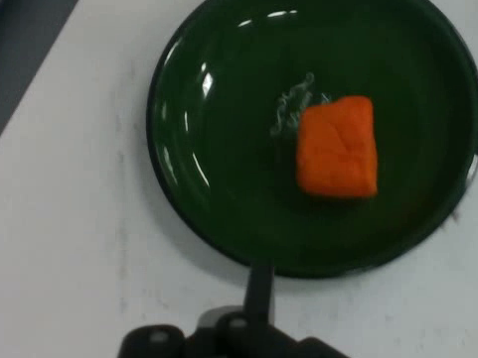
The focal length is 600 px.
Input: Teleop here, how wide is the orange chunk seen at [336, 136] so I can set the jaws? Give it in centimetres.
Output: ~4.8 cm
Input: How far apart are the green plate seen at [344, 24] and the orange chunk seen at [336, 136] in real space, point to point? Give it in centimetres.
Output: ~11.5 cm
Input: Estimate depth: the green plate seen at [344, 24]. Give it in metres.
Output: ~0.440 m
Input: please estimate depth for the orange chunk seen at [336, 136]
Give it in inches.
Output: ~14.4 in
